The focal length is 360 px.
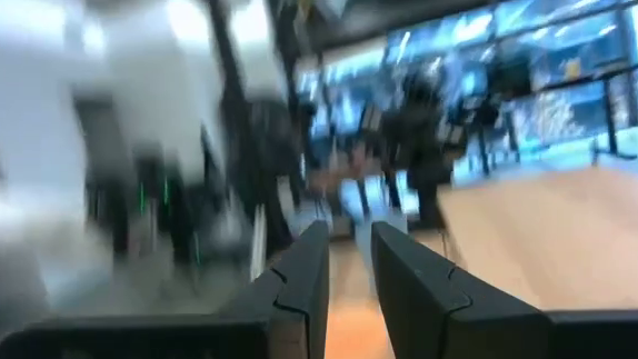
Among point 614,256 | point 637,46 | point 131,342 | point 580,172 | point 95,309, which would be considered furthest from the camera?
point 637,46

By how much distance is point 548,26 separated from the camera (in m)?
3.94

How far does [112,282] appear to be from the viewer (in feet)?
11.90

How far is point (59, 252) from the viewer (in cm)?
341.6

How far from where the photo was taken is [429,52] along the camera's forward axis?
4191 mm

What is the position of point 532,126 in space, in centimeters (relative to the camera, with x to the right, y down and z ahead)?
(242.0, -60.3, 402.6)

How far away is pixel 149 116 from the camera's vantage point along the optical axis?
3.89 meters

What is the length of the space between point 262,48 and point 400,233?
3670 millimetres

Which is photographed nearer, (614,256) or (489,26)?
(614,256)

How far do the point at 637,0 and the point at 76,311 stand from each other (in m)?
6.31

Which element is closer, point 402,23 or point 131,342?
point 131,342

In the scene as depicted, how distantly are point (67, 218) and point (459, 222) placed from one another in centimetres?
408.1

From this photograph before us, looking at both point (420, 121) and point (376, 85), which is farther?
point (376, 85)

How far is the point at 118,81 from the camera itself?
388.9cm

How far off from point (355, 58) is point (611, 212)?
428.6 centimetres

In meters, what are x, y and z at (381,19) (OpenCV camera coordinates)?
(0.744, -1.889, 4.227)

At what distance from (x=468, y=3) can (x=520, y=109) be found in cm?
134.7

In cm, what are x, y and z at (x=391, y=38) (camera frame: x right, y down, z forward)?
(86.0, -166.3, 422.5)

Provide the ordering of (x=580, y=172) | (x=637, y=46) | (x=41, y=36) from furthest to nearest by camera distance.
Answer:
(x=637, y=46) → (x=41, y=36) → (x=580, y=172)

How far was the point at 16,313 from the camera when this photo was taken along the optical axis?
3.08 m

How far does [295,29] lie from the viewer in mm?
3580

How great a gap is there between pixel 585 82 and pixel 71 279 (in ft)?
18.65

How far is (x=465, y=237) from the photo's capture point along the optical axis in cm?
31.7
